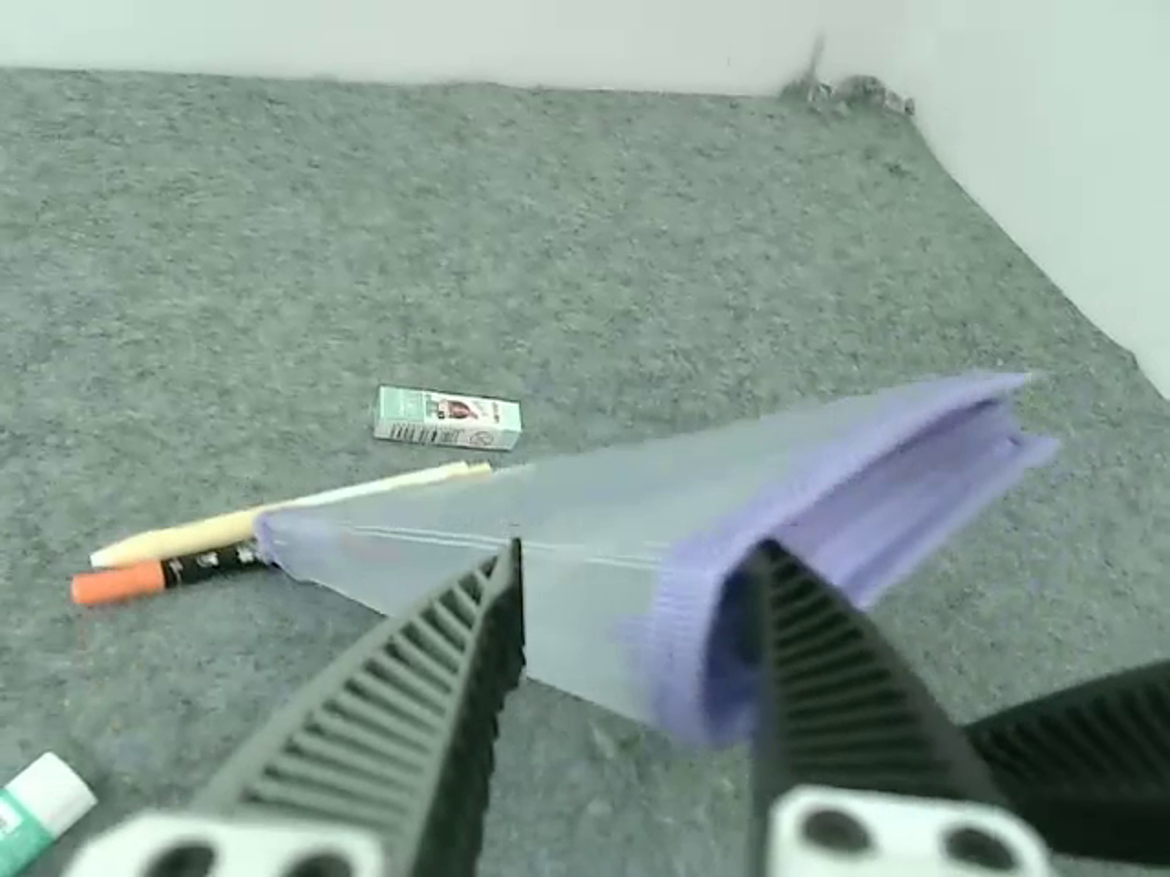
So how long's the small rectangular eraser?
A) 122 millimeters
B) 60 millimeters
B) 60 millimeters

Hey, which is nearer the camera, the small rectangular eraser or the cream pencil?
A) the cream pencil
B) the small rectangular eraser
A) the cream pencil

Width of the small rectangular eraser please.
21 millimeters

How much distance separates the camera from the green-and-white tube?
A) 463 millimeters
B) 211 millimeters
B) 211 millimeters

